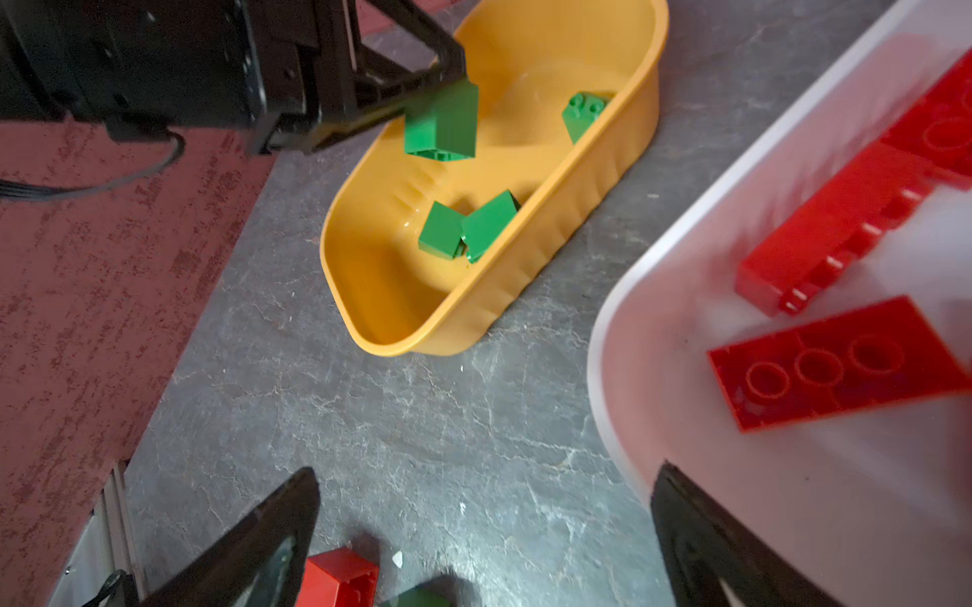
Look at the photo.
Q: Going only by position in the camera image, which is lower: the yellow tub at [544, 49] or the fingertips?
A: the fingertips
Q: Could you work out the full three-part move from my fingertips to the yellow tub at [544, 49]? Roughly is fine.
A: 5 cm to the right / 13 cm up / 25 cm forward
